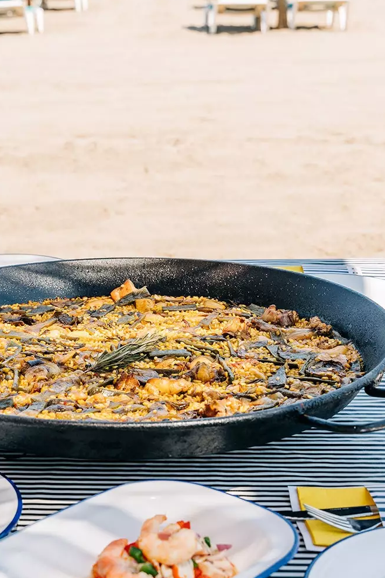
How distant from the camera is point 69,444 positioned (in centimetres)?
152

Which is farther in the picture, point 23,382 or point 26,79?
point 26,79

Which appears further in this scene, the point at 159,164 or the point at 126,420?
the point at 159,164

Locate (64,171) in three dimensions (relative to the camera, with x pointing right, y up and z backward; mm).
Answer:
(-1116, 1024, -8584)

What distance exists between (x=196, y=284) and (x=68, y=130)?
7.76 m

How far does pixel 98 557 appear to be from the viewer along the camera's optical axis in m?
1.29

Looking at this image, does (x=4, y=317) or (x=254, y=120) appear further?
(x=254, y=120)

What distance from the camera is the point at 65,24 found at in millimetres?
18795

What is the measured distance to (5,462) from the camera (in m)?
1.69

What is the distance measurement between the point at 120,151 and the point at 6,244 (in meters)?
2.66

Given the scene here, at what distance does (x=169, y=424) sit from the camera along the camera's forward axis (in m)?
1.47

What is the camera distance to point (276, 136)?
31.7 ft

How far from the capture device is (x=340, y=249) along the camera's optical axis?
660cm

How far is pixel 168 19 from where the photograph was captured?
19.5 m

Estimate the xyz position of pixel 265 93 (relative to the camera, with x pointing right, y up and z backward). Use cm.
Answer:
(86, 228, -1170)

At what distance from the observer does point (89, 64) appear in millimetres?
13847

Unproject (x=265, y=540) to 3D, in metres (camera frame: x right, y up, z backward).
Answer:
(0.10, -0.34, -1.32)

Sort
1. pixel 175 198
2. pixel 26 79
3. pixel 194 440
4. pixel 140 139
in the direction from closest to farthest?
pixel 194 440 < pixel 175 198 < pixel 140 139 < pixel 26 79

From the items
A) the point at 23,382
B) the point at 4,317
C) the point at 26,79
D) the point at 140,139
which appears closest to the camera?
the point at 23,382

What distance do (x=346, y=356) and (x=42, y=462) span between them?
64cm

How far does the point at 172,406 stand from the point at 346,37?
1602 centimetres

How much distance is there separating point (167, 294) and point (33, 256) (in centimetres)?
60

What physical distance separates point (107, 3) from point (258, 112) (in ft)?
42.6
